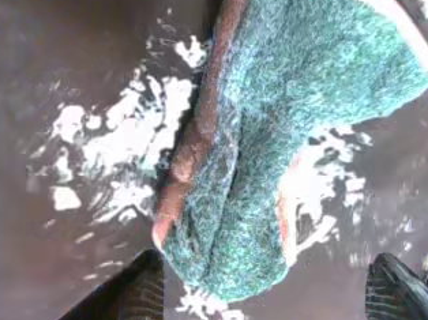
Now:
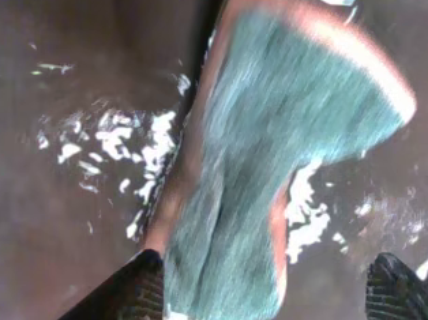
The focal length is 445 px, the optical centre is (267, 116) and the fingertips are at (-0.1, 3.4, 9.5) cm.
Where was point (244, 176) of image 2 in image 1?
[262, 136]
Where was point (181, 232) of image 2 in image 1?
[194, 197]
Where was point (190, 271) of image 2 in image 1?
[202, 237]
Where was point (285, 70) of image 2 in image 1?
[309, 22]
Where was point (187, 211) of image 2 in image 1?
[200, 175]
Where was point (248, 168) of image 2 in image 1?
[266, 127]
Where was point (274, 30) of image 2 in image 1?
out of view
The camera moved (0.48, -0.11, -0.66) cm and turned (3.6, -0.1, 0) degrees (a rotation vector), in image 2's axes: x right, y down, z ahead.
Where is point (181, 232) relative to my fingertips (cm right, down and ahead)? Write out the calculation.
Match in image 1: (194, 197)
Lens distortion: small
Without the rotation = (194, 197) rotated by (-3.6, 0.1, 0) degrees = (194, 226)
Parallax in x = 194 − 181 = 13 px
Pixels from centre = 194 − 267 = -73 px
Depth = (focal length × move right − pixels from centre × move ahead) ÷ parallax = (445 × 0.48 − (-73) × (-0.66)) ÷ 13 = (213.6 − 48.18) ÷ 13 = 165.42 ÷ 13 = 12.7 cm
Right of the camera = (x − centre x) × depth ÷ focal length = (181 − 267) × 12.7 ÷ 445 = -2.5 cm
Down from the camera = (y − centre y) × depth ÷ focal length = (232 − 116) × 12.7 ÷ 445 = 3.3 cm
Offset = (right, down, depth) − fingertips = (-2.5, 3.3, 12.7) − (-0.1, 3.4, 9.5) = (-2.4, -0.1, 3.2) cm
Would the fingertips close on that exact spot? no
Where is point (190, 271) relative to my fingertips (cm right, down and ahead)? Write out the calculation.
Match in image 1: (202, 237)
Lens distortion: small, but the parallax is too slight for a reliable depth
Depth by eye ≈ 14.0 cm
Right of the camera = (x − centre x) × depth ÷ focal length = (190 − 267) × 14.0 ÷ 445 = -2.4 cm
Down from the camera = (y − centre y) × depth ÷ focal length = (271 − 116) × 14.0 ÷ 445 = 4.9 cm
Offset = (right, down, depth) − fingertips = (-2.4, 4.9, 14.0) − (-0.1, 3.4, 9.5) = (-2.3, 1.5, 4.5) cm
Would the fingertips close on that exact spot? no
